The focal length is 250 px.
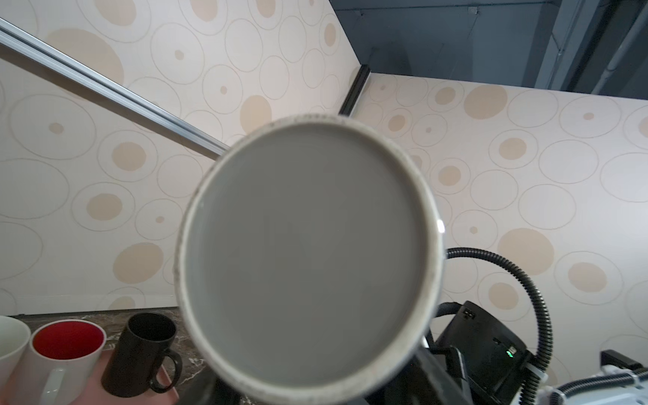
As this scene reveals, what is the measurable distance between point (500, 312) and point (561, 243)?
0.653 feet

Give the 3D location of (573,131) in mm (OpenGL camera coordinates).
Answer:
(599, 160, -615)

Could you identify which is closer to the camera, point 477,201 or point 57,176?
point 57,176

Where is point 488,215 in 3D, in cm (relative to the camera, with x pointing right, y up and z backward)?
(42.7, -3.1, -65.9)

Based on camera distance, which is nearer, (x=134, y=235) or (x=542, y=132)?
(x=134, y=235)

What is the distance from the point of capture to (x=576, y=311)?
0.538m

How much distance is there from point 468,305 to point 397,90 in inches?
31.40

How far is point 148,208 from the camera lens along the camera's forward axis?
58.3cm

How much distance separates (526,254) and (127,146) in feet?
3.003

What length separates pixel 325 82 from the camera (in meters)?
0.851

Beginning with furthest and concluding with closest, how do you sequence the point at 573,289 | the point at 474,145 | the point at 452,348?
the point at 474,145, the point at 573,289, the point at 452,348

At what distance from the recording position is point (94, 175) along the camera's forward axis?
0.488 m

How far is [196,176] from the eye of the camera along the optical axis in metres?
0.639

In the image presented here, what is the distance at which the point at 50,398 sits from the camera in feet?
1.000

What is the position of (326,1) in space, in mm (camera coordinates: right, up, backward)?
(8, 550, -744)

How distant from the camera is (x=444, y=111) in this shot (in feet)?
2.574

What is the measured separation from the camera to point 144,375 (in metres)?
0.414

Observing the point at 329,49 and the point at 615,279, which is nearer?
the point at 615,279

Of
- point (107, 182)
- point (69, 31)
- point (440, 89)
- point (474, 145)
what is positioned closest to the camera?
point (69, 31)

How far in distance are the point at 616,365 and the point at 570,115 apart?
0.563 meters

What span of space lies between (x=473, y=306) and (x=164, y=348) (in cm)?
48.0

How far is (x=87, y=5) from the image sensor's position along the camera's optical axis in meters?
0.402

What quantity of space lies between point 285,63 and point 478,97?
1.847 ft
